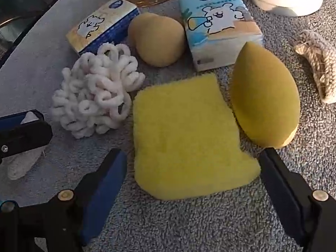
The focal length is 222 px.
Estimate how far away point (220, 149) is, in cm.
10.4
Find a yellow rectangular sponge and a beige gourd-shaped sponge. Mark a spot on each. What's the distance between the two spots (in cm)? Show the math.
Yellow rectangular sponge: at (187, 143), depth ≈ 10.9 cm
Beige gourd-shaped sponge: at (156, 40), depth ≈ 15.4 cm
Offset in the image plane ≈ 6.7 cm
Depth offset = 15.4 - 10.9 = 4.5 cm
Straight-line distance = √(offset in the image plane² + depth offset²) = √(6.7² + 4.5²) = 8.1 cm
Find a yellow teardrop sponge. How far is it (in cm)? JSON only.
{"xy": [265, 99], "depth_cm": 10.7}
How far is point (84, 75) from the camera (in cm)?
14.7
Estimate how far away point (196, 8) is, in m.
0.171
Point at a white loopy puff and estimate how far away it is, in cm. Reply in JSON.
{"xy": [97, 96], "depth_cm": 13.2}
